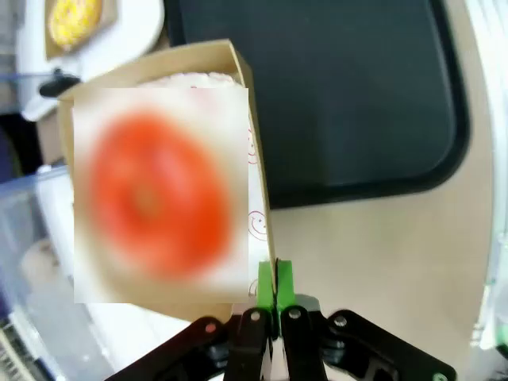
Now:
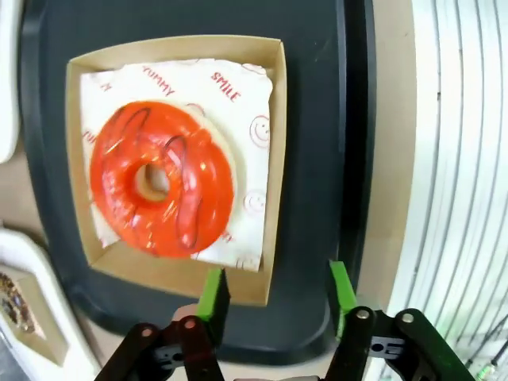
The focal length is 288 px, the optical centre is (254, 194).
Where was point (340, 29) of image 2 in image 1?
out of view
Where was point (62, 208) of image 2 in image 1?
hidden
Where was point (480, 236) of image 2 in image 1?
out of view
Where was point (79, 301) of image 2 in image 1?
hidden
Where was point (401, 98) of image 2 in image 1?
out of view
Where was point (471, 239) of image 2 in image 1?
out of view
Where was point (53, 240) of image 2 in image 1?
hidden
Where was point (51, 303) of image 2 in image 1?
hidden
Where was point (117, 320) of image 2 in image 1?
hidden
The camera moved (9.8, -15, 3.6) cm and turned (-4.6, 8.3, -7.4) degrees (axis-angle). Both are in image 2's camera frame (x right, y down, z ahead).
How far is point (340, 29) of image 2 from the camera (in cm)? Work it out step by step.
Same point in image 1: out of view, so can't triangulate
Estimated depth ≈ 13.6 cm
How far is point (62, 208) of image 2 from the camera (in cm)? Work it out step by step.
Same point in image 1: hidden, so can't triangulate
Estimated depth ≈ 21.7 cm
